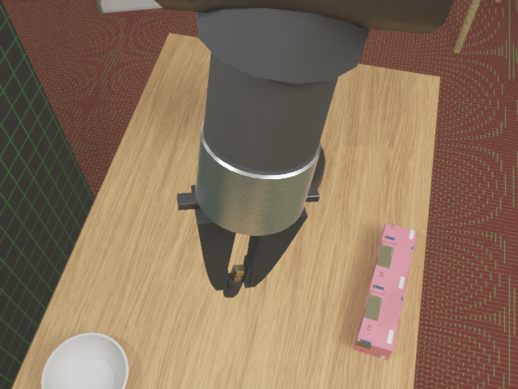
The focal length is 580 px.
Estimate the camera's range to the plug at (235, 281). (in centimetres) 43.5 cm.
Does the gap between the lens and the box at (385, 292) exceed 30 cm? Yep.
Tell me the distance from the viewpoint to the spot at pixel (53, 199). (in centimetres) 149.0 cm.
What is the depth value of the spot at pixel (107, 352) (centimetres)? 74.5 cm.
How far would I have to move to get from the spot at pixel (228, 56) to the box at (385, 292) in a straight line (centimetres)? 56.7 cm.
